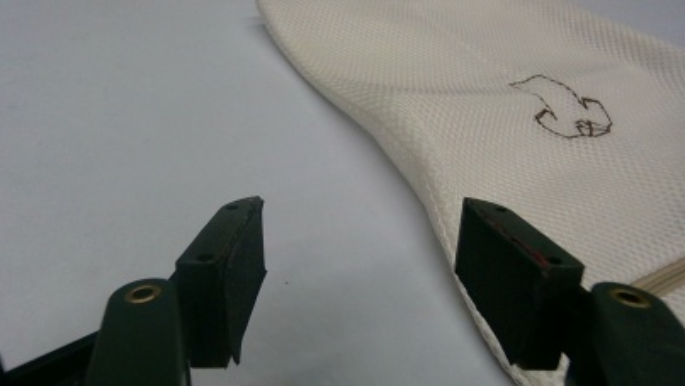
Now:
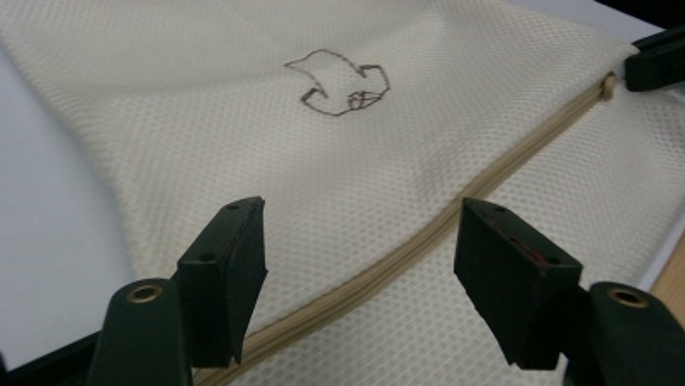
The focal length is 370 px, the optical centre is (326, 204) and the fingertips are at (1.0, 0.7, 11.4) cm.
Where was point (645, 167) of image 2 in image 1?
out of view
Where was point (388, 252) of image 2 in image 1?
[657, 268]
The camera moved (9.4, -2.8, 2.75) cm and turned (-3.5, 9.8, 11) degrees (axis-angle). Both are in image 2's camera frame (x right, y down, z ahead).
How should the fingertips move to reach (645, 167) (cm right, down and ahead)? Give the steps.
In image 1: out of view, so can't triangulate
Depth ≈ 21.6 cm
Right of the camera ≈ 18.8 cm
Down from the camera ≈ -2.2 cm
Offset = (right, down, depth) - fingertips = (18.8, -2.2, 21.6) - (1.0, 0.7, 11.4) = (17.8, -2.9, 10.2) cm
Is that point where the fingertips would close? no
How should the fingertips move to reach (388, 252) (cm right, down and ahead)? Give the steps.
In image 1: (657, 268)
Lens distortion: small
With the camera's turn undone = (657, 268) rotated by (3.5, -9.8, -11) degrees = (560, 188)
Parallax in x = 560 - 388 = 172 px
Pixels from centre = 560 - 326 = 234 px
Depth = (focal length · move right - pixels from centre · move ahead) / parallax = (370 · 9.4 - 234 · 2.75) / 172 = (3478 - 643.5) / 172 = 2834.5 / 172 = 16.5 cm
Right of the camera = (x - centre x) · depth / focal length = (388 - 326) · 16.5 / 370 = 2.8 cm
Down from the camera = (y - centre y) · depth / focal length = (252 - 204) · 16.5 / 370 = 2.1 cm
Offset = (right, down, depth) - fingertips = (2.8, 2.1, 16.5) - (1.0, 0.7, 11.4) = (1.8, 1.4, 5.1) cm
Is that point where the fingertips would close? no
